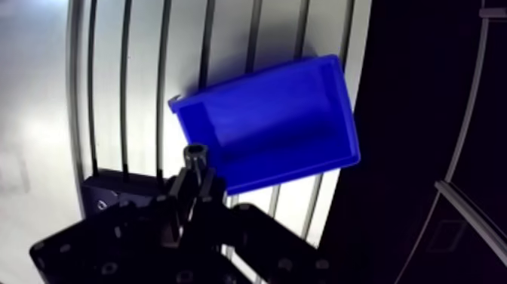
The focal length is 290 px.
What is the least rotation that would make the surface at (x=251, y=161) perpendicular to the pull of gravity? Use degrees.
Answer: 88
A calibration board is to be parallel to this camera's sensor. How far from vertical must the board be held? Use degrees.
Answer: 70
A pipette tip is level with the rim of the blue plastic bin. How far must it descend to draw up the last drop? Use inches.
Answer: 2.9
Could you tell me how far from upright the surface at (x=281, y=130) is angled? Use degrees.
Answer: 86
